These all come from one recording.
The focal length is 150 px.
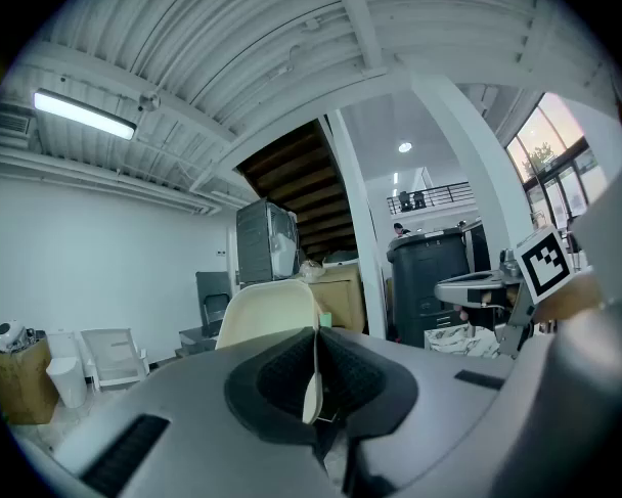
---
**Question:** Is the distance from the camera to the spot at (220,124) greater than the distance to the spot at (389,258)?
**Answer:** Yes.

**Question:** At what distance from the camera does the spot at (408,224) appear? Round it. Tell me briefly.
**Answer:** About 4.8 metres from the camera.

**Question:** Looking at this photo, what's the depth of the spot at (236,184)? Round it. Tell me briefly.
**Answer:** Approximately 2.1 metres.

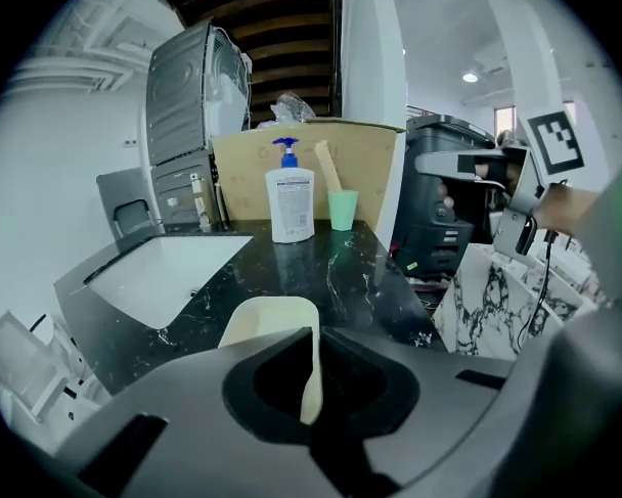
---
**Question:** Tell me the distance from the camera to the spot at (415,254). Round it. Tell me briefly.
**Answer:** Around 0.8 metres.

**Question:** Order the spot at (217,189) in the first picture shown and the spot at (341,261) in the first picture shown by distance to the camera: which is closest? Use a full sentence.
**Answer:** Pretty sure it's the spot at (341,261) in the first picture shown.

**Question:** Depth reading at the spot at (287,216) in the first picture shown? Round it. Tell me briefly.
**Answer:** 1.8 metres.

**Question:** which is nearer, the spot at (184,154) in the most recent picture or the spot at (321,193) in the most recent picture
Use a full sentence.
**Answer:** The spot at (321,193) in the most recent picture is closest.

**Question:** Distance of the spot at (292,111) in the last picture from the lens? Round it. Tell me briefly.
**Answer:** That's 0.4 metres.

